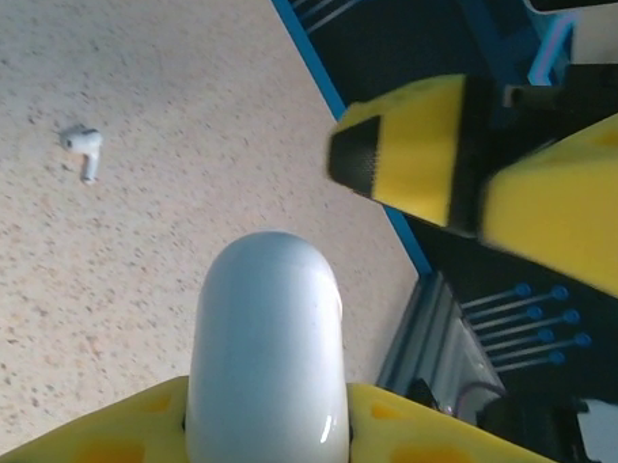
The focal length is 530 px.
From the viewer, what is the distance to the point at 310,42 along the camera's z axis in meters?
0.674

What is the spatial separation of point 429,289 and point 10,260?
1.801ft

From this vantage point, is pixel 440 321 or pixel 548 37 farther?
pixel 440 321

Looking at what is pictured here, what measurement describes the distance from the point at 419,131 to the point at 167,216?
20.9 cm

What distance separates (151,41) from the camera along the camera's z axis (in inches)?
15.63

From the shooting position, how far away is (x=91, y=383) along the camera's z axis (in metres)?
0.264

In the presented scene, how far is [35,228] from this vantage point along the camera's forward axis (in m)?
0.265

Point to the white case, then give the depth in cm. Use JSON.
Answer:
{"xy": [266, 368], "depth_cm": 6.3}

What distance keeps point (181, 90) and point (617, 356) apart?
63.3 cm

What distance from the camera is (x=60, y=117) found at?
0.302m

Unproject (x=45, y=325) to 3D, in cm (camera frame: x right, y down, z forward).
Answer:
(-13.1, 4.7, 25.3)

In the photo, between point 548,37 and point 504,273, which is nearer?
point 548,37

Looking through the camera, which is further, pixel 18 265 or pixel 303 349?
pixel 18 265

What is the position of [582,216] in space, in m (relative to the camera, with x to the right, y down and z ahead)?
(0.055, -0.003, 0.112)

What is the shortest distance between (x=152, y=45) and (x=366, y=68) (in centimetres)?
33.7

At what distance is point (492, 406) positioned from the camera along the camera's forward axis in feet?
1.436

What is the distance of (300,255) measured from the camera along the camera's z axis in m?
0.076

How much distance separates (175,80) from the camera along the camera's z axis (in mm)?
406
